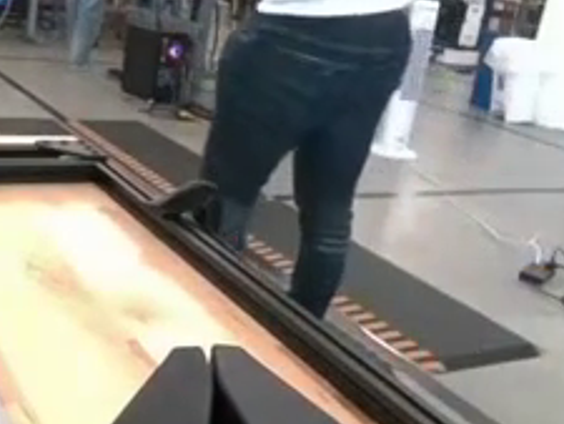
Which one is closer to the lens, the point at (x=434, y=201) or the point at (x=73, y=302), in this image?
The point at (x=73, y=302).

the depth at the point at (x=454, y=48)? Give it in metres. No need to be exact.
Around 6.2 metres.

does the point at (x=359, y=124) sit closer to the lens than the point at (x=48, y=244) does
No.

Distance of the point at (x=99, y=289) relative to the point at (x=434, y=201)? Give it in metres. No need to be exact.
Around 3.6 metres.

